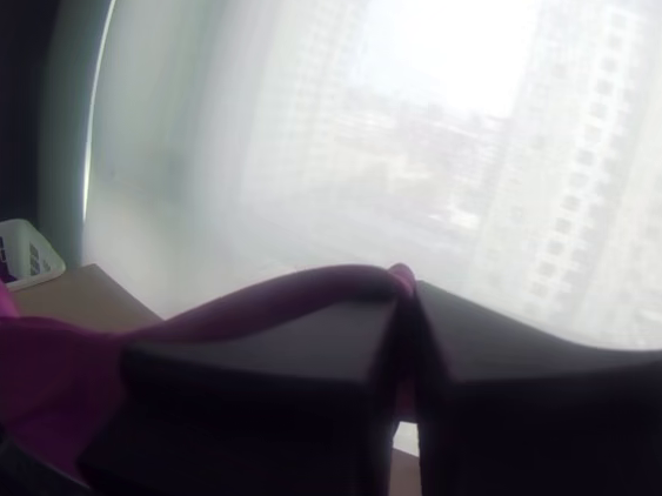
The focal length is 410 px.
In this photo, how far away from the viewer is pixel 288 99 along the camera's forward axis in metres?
0.78

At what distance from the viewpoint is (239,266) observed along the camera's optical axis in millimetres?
952

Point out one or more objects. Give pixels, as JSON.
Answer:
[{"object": "shirt", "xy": [57, 370]}]

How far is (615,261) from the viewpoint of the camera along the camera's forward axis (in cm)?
56.8

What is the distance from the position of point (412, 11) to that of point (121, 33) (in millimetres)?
924

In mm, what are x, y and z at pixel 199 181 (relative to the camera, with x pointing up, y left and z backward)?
(151, 326, -944)

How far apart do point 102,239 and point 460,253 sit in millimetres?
1134

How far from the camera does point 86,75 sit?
1137 millimetres

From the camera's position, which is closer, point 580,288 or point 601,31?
point 601,31

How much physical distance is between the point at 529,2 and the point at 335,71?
38.3cm

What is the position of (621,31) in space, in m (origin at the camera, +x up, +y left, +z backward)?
(0.345, -0.463, -0.458)

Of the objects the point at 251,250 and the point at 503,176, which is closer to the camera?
the point at 503,176

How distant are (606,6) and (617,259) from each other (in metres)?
0.44

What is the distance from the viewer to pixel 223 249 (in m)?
0.96

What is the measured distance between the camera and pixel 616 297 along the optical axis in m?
0.58

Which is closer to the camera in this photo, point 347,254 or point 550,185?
point 550,185

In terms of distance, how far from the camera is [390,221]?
2.464 feet

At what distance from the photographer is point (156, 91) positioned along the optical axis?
3.111ft
